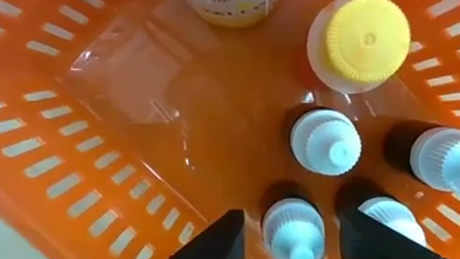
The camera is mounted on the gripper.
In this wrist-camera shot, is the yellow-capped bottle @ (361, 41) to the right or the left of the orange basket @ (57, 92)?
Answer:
Right.
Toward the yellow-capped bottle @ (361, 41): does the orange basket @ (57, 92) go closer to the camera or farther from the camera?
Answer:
Closer.
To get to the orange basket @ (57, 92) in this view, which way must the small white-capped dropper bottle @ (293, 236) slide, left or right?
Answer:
Left.
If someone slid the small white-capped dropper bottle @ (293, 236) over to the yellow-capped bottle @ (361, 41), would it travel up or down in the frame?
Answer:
Up.
